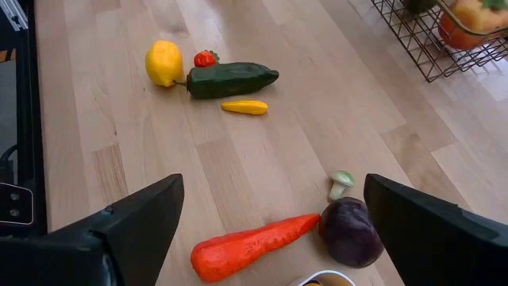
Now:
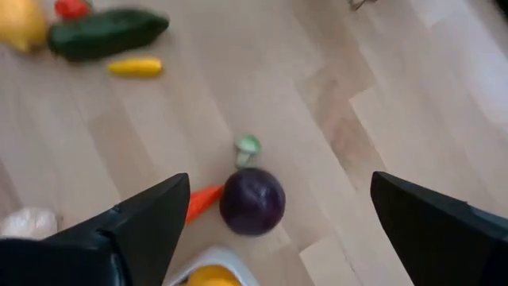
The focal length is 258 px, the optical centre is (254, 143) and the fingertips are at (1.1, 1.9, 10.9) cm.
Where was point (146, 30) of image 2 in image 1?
[261, 79]
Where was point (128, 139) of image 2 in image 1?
[232, 165]
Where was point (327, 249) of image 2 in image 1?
out of view
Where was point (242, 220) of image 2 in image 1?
[342, 245]
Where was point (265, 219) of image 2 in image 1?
[364, 246]
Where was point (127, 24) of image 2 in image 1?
[248, 73]
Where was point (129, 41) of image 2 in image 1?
[244, 87]
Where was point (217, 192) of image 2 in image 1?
[313, 219]
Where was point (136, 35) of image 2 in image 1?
[253, 82]
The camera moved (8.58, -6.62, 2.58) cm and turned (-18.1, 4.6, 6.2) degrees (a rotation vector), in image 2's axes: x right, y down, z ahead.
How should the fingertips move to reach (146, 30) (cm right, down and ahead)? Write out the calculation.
Match in image 1: (261, 79)
Lens distortion: small
Without the rotation = (261, 79) rotated by (18.1, -4.6, -6.2) degrees = (227, -18)
Disparity in x = 227 - 146 = 81 px
Pixels from centre = 227 - 254 = -27 px
Depth = (focal length * move right - pixels from centre * move ahead) / disparity = (258 * 8.58 - (-27) * 2.58) / 81 = (2213.64 - (-69.66)) / 81 = 2283.3 / 81 = 28.2 cm
Right of the camera ≈ -11.8 cm
Down from the camera ≈ -12.5 cm
Offset = (right, down, depth) - fingertips = (-11.8, -12.5, 28.2) - (1.1, 1.9, 10.9) = (-12.9, -14.4, 17.3) cm
Would the fingertips close on that exact spot? no
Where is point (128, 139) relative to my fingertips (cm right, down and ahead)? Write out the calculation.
Match in image 1: (232, 165)
Lens distortion: small
Without the rotation = (232, 165) rotated by (18.1, -4.6, -6.2) degrees = (208, 86)
Disparity in x = 208 - 128 = 80 px
Pixels from centre = 208 - 254 = -46 px
Depth = (focal length * move right - pixels from centre * move ahead) / disparity = (258 * 8.58 - (-46) * 2.58) / 80 = (2213.64 - (-118.68)) / 80 = 2332.32 / 80 = 29.2 cm
Right of the camera = (x - centre x) * depth / focal length = (128 - 254) * 29.2 / 258 = -14.3 cm
Down from the camera = (y - centre y) * depth / focal length = (139 - 143) * 29.2 / 258 = -0.5 cm
Offset = (right, down, depth) - fingertips = (-14.3, -0.5, 29.2) - (1.1, 1.9, 10.9) = (-15.4, -2.4, 18.3) cm
Would the fingertips close on that exact spot? no
